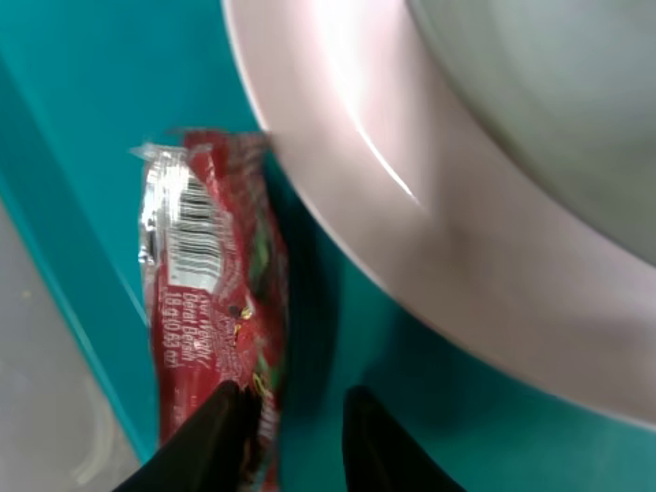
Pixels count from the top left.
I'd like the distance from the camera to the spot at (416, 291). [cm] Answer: Roughly 8.4 cm.
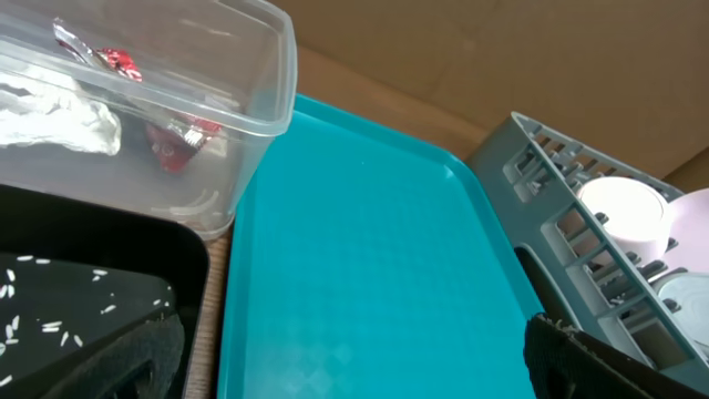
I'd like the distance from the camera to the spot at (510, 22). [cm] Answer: Roughly 55.3 cm.
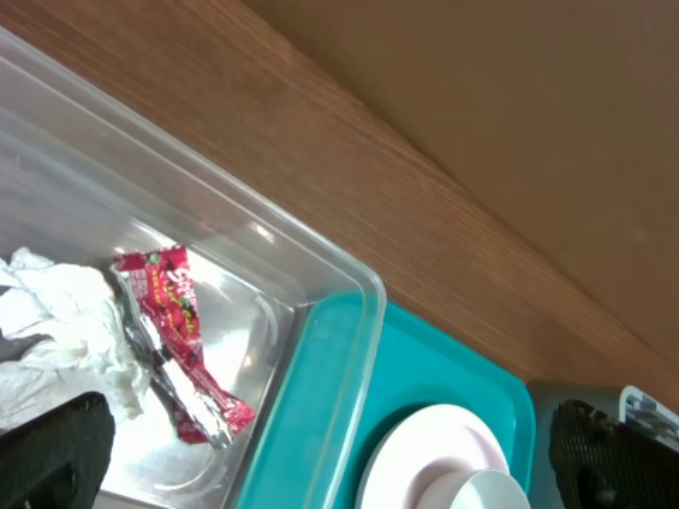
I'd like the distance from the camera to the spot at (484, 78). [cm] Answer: Roughly 40.6 cm.
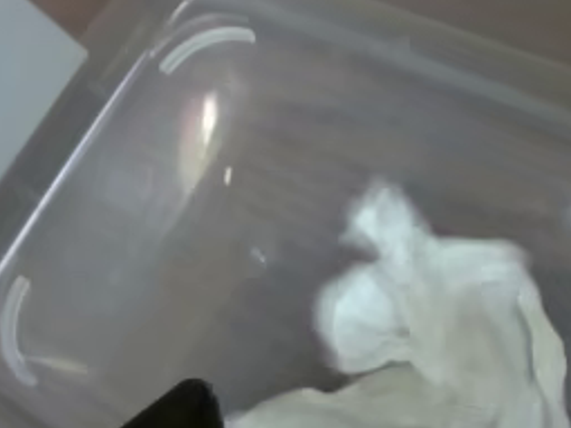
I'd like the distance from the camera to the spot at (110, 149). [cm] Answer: Roughly 28.9 cm.
